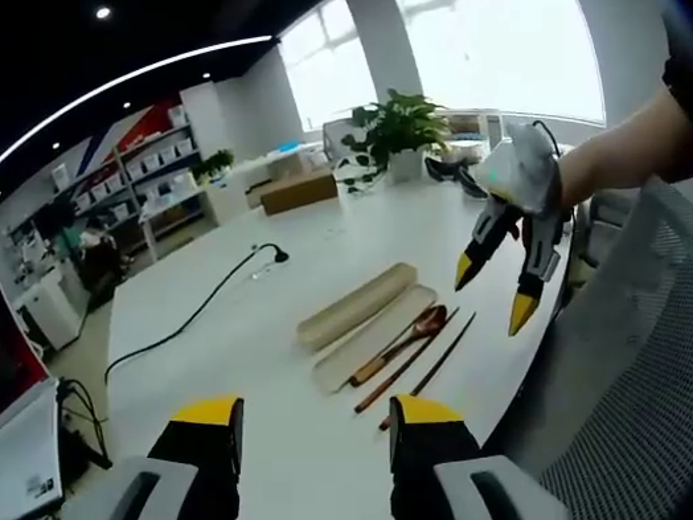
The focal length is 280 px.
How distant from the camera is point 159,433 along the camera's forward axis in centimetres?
29.9

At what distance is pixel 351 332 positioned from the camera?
42.9cm

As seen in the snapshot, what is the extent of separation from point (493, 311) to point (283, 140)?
192.83 inches

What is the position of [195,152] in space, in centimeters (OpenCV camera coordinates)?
(-282.4, -206.0, 446.6)

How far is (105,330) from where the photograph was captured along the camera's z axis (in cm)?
207.8

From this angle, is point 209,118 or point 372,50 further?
point 209,118

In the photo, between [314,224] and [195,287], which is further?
[314,224]

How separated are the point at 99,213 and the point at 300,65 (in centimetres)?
444.6

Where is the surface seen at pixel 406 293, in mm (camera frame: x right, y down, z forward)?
(106, 57, 483)

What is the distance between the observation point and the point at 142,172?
4020 mm

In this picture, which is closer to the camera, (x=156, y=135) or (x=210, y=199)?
(x=210, y=199)

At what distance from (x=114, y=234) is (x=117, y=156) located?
1503 mm

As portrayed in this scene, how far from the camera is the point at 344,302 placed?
466 millimetres

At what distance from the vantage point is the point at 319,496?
214mm

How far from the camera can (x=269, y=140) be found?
4.841m

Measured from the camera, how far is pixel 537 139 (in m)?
0.189

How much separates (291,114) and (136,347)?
174.90 inches

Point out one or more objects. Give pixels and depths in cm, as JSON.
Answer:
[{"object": "plant", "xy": [396, 129], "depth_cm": 98.2}, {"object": "case tray", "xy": [369, 353], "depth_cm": 38.3}, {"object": "wooden box", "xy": [296, 191], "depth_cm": 106.5}]
